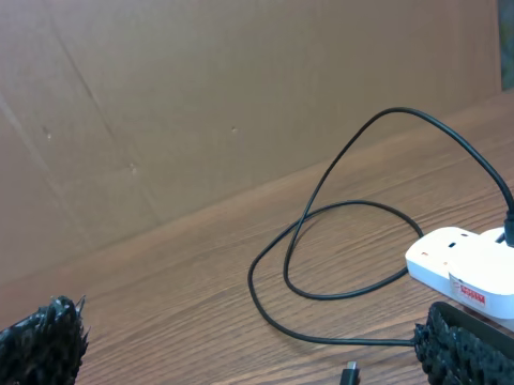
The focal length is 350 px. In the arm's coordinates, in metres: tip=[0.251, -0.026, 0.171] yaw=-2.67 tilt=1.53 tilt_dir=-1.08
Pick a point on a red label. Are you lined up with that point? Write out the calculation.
Red label: at (472, 294)
Where the gripper would land if lowered vertically: below the image
Error right in the image ~ 0.108 m
Error up in the image ~ 0.123 m
Image right, in the arm's axes = (cos(yaw), sin(yaw)) = (cos(-2.67), sin(-2.67)) = (-0.891, -0.454)
Image up, in the arm's axes = (-sin(yaw), cos(yaw)) = (0.454, -0.891)
Move = error right * image right + error up * image up = 0.108 * (-0.891, -0.454) + 0.123 * (0.454, -0.891) = (-0.040, -0.159) m
Target = tip + move = (0.251, -0.026) + (-0.040, -0.159) = (0.211, -0.185) m
Distance to move = sqrt((-0.040)**2 + (-0.159)**2) = 0.164 m
Lined up (within 0.02 m)? 0.164 >= 0.02, so no
